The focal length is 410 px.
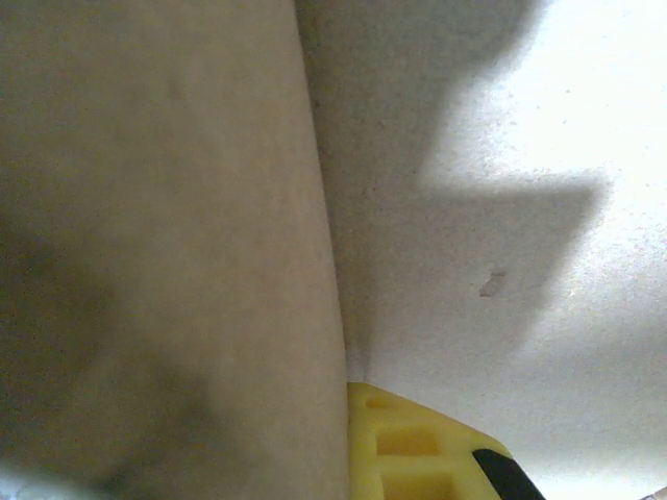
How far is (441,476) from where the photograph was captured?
0.07 metres

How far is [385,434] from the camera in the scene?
76 mm
